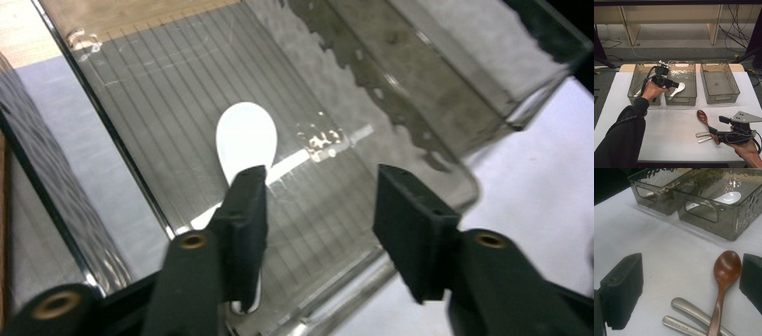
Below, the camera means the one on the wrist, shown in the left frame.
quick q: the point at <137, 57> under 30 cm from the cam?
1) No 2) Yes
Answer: 2)
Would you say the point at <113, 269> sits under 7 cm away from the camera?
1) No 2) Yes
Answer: 1)
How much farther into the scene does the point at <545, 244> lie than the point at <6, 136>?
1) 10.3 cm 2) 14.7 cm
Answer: 2)
